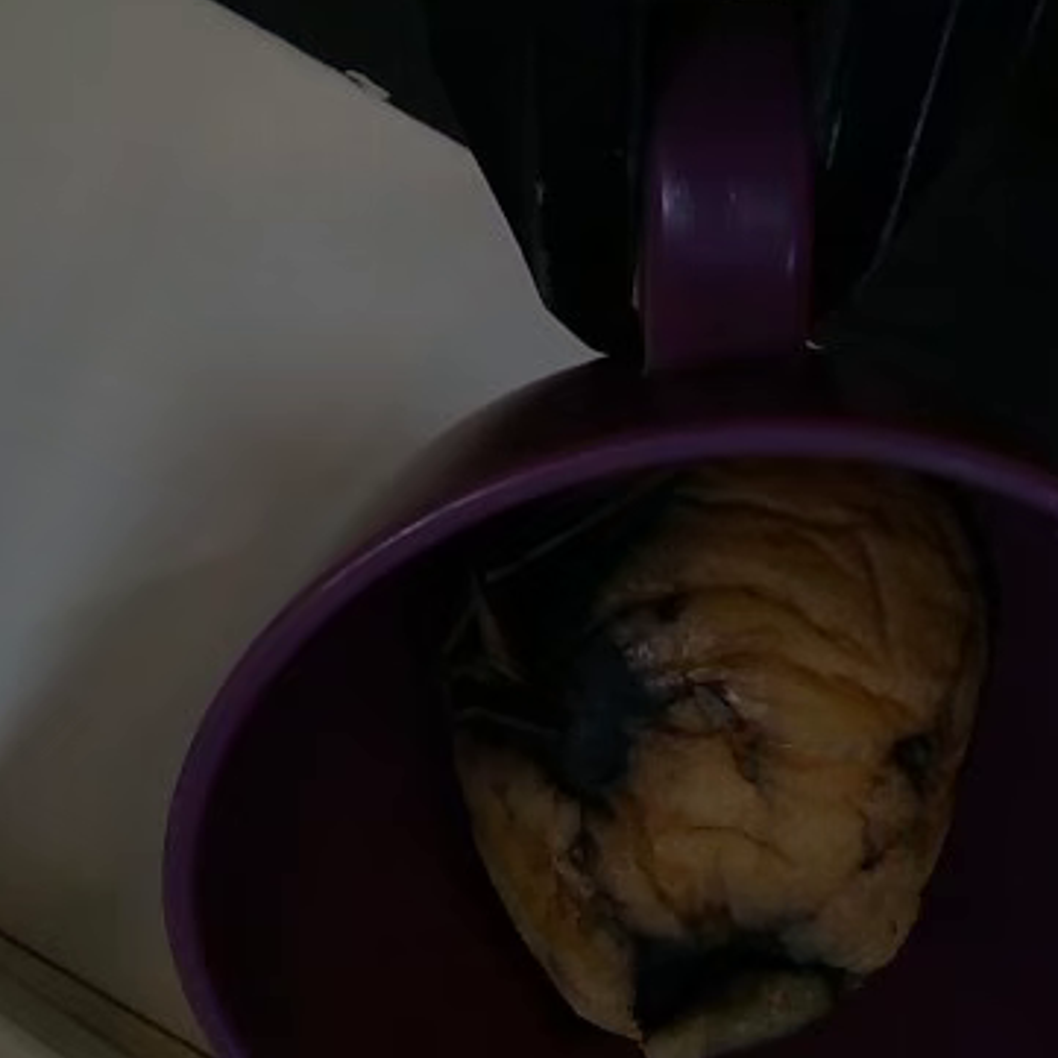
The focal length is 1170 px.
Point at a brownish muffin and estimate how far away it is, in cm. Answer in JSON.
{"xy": [719, 745], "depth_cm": 11.2}
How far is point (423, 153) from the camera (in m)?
0.622
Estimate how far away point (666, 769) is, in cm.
11.5
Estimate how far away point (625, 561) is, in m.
0.111
